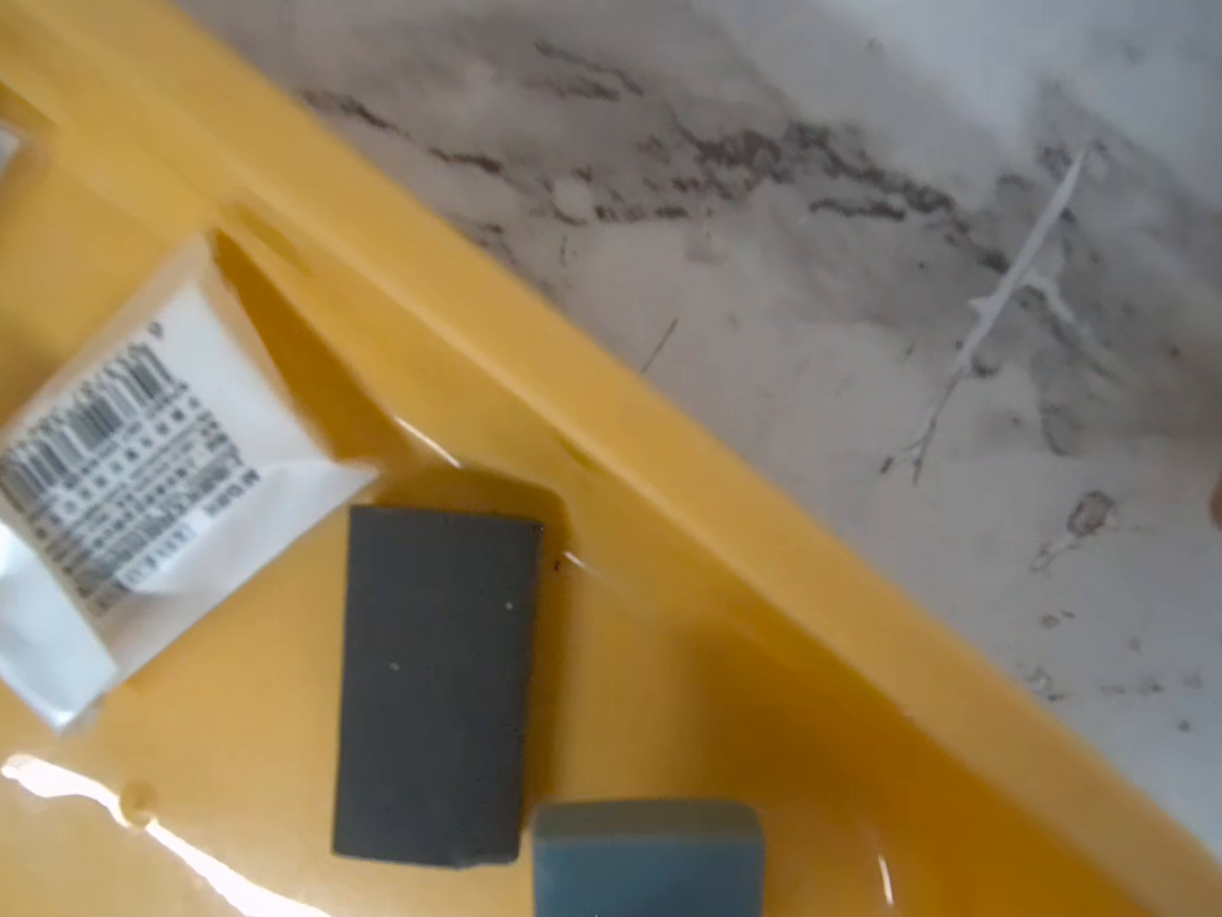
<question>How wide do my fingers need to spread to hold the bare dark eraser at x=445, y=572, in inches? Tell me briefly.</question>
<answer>The bare dark eraser at x=445, y=572 has a width of 1.0 inches.</answer>
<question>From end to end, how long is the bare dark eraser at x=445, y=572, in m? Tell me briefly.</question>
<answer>The overall length of the bare dark eraser at x=445, y=572 works out to 0.044 metres.</answer>
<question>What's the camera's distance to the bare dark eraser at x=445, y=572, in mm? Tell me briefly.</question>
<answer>The bare dark eraser at x=445, y=572 has a depth from the camera of 110 millimetres.</answer>
